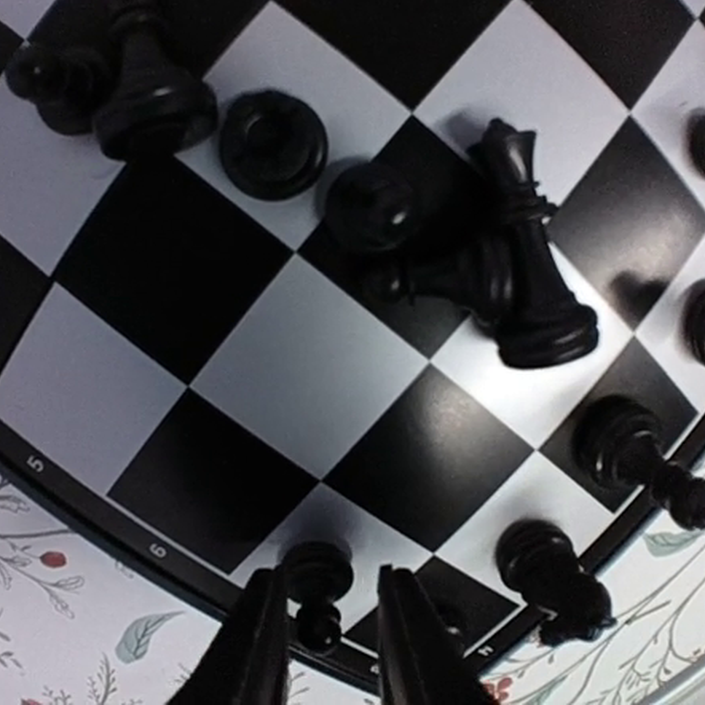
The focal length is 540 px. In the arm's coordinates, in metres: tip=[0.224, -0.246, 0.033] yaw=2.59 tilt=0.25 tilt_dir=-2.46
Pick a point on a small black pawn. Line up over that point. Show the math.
Small black pawn: pixel (321, 576)
Where the gripper would land: (331, 567)
Gap right in the picture ≈ -0.002 m
Gap up in the picture ≈ -0.002 m
Picture right, in the arm's axes = (cos(yaw), sin(yaw)) = (cos(2.59), sin(2.59)) = (-0.852, 0.524)
Picture up, in the arm's axes = (-sin(yaw), cos(yaw)) = (-0.524, -0.852)
Move = gap right × picture right + gap up × picture up = -0.002 × (-0.852, 0.524) + (-0.002) × (-0.524, -0.852) = (0.003, 0.001) m
New position = tip + move = (0.224, -0.246) + (0.003, 0.001) = (0.227, -0.245) m
Distance to move = √(0.003² + 0.001²) = 0.003 m
Already lined up (within 0.02 m)? 0.003 < 0.02, so yes
